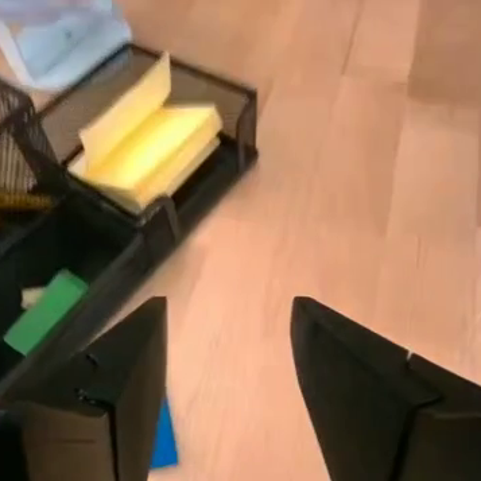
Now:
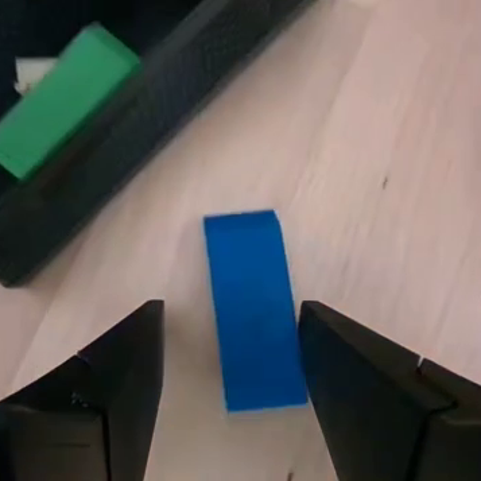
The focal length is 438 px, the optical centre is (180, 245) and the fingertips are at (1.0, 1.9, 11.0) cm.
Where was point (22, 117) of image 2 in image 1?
[25, 321]
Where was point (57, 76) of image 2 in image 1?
[44, 297]
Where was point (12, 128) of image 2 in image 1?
[20, 328]
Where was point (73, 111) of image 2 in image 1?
[52, 316]
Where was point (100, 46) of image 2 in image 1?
[66, 282]
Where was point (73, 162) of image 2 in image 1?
[50, 345]
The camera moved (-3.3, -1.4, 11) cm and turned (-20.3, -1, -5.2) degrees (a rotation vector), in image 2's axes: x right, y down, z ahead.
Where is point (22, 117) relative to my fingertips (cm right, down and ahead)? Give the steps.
Match in image 1: (25, 321)
Lens distortion: small, but the shift is too small to rely on once the turn is undone
Estimated depth ≈ 11.3 cm
Right of the camera = (x − centre x) × depth ÷ focal length = (22 − 180) × 11.3 ÷ 438 = -4.1 cm
Down from the camera = (y − centre y) × depth ÷ focal length = (117 − 245) × 11.3 ÷ 438 = -3.3 cm
From the fingertips = (right, down, depth) − fingertips = (-4.1, -3.3, 11.3) − (1.0, 1.9, 11.0) = (-5.1, -5.2, 0.3) cm
Would closing now pinch that exact spot? no
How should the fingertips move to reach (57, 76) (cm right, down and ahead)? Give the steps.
Match in image 1: (44, 297)
Lens distortion: too large to triangulate
Estimated depth ≈ 11.5 cm
Right of the camera = (x − centre x) × depth ÷ focal length = (57 − 180) × 11.5 ÷ 438 = -3.2 cm
Down from the camera = (y − centre y) × depth ÷ focal length = (76 − 245) × 11.5 ÷ 438 = -4.4 cm
From the fingertips = (right, down, depth) − fingertips = (-3.2, -4.4, 11.5) − (1.0, 1.9, 11.0) = (-4.2, -6.3, 0.5) cm
Would closing now pinch that exact spot? no
